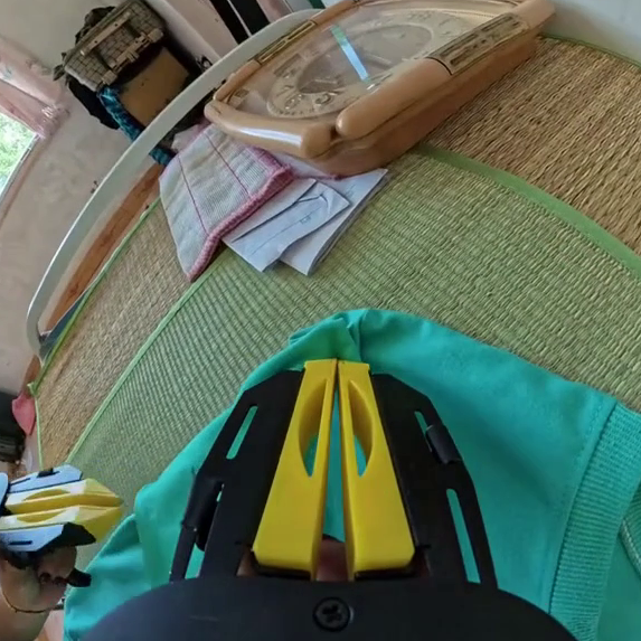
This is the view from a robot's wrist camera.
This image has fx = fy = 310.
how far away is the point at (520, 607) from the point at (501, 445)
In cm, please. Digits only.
11.8
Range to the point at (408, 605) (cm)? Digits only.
3.7
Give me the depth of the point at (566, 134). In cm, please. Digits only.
19.6
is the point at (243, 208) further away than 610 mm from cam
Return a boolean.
false
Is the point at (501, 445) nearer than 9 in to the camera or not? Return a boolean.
true
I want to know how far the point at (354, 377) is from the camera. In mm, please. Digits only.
106
